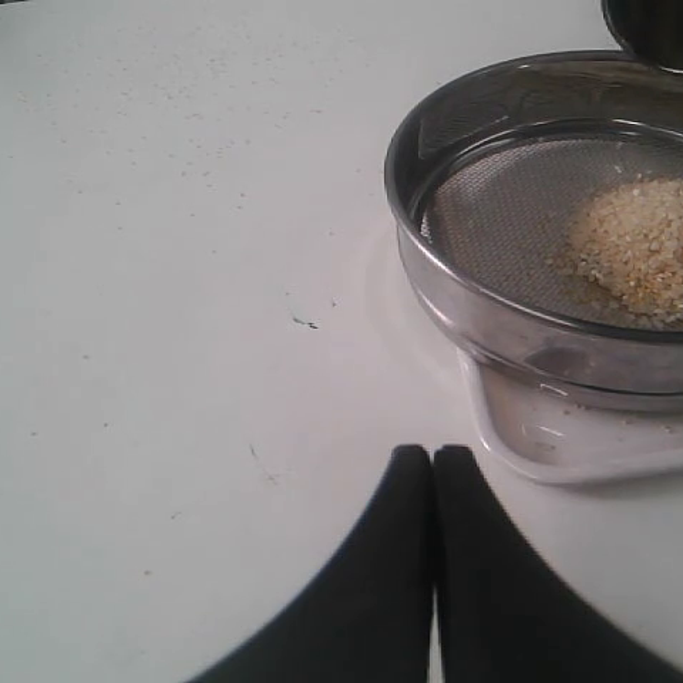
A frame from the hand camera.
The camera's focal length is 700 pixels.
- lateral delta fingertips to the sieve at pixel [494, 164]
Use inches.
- 1.5 in right, more or less.
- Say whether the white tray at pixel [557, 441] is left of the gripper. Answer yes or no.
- No
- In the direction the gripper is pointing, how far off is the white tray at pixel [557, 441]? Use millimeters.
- Looks like 134 mm.
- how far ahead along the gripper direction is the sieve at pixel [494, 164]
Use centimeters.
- About 28.6 cm along the axis.
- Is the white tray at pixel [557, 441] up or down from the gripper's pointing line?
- Go down.
